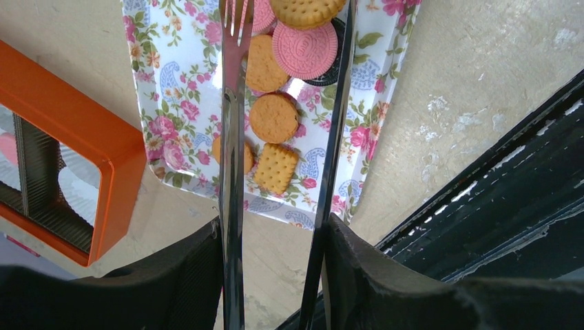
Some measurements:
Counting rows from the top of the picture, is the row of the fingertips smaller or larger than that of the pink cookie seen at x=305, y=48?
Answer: larger
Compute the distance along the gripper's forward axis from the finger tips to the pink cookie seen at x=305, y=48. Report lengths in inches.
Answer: 4.2 in
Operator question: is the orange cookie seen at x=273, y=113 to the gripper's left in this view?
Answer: yep
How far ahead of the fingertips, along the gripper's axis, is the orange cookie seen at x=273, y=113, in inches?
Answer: 4.4 in
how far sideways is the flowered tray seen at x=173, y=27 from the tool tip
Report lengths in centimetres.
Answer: 9.1 cm left
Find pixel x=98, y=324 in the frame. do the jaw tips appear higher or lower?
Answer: higher
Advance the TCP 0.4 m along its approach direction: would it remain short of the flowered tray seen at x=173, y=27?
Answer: nope
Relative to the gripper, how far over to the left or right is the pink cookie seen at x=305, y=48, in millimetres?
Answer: 14 mm right
